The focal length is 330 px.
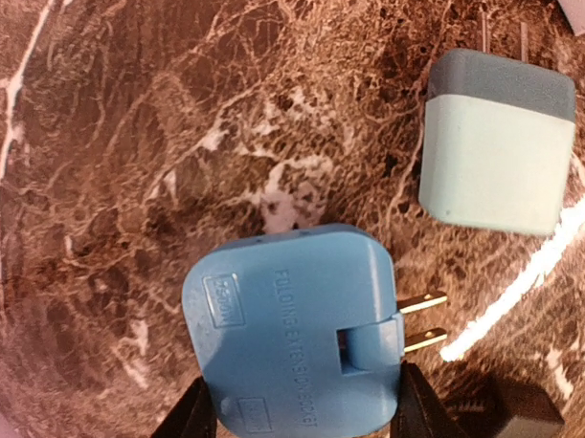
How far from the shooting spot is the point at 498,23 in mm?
82

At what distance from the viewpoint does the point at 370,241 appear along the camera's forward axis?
0.077 meters

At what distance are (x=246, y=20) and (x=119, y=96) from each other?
0.058 meters

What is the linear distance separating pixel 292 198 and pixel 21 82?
0.514 feet

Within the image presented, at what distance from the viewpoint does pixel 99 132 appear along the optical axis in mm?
117

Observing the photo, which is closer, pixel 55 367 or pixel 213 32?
pixel 213 32

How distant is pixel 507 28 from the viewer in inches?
3.20

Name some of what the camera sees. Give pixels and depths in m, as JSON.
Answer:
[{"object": "blue plug", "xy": [295, 333], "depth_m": 0.079}, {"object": "teal plug", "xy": [496, 145], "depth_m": 0.068}]

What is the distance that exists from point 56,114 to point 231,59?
0.091 meters

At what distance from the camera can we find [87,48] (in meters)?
0.110

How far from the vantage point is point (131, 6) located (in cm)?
10.3

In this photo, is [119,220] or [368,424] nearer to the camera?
[368,424]

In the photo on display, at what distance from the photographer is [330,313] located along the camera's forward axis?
78 millimetres

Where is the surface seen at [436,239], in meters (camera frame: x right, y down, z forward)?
(0.047, 0.007, 0.102)

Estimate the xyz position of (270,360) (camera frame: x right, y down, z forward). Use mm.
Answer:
(-6, 37, 81)

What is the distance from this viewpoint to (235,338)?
81 mm

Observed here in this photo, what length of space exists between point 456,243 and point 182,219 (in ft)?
0.319

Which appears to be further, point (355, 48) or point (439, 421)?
point (355, 48)
